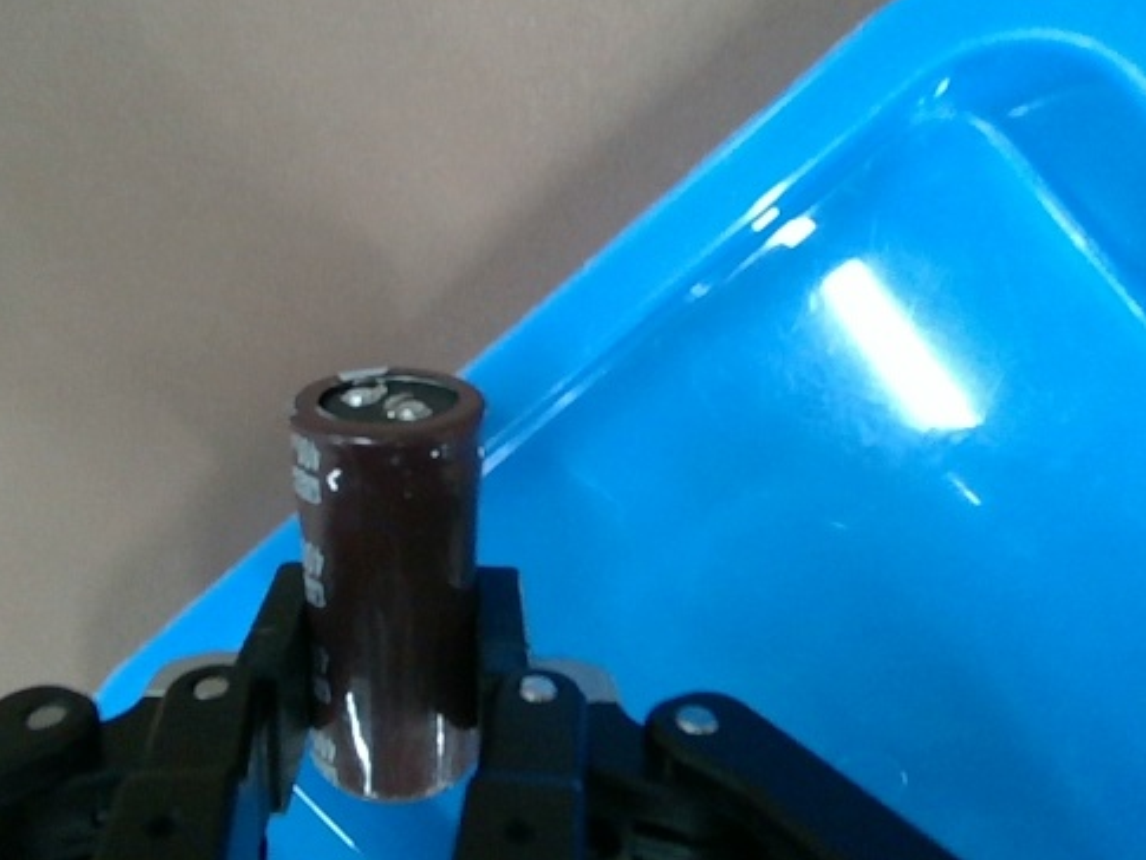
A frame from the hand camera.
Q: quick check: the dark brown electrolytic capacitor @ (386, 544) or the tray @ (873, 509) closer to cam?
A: The dark brown electrolytic capacitor
